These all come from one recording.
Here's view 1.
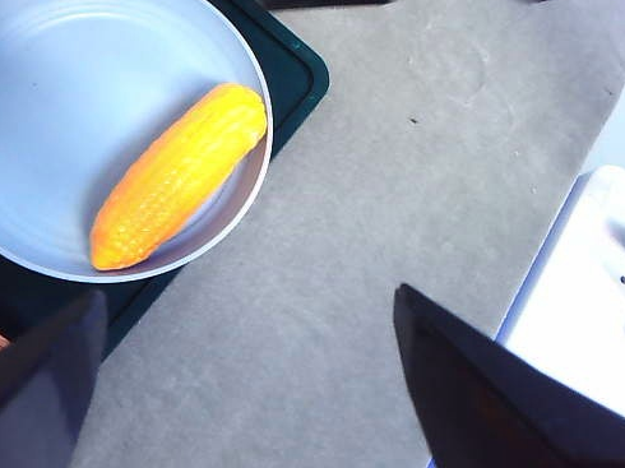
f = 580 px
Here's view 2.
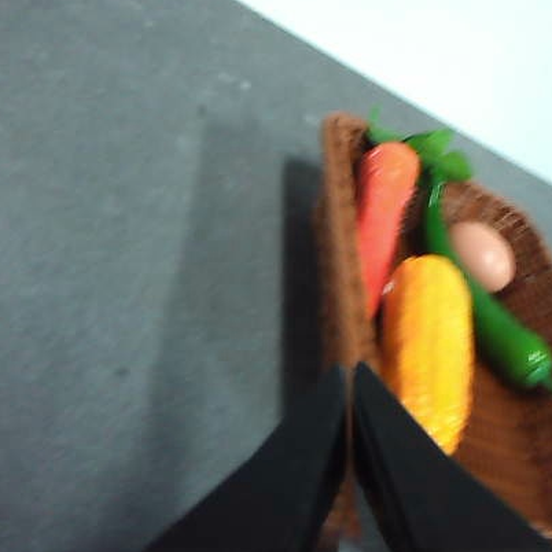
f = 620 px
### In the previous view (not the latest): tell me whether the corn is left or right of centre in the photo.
left

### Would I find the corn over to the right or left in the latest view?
right

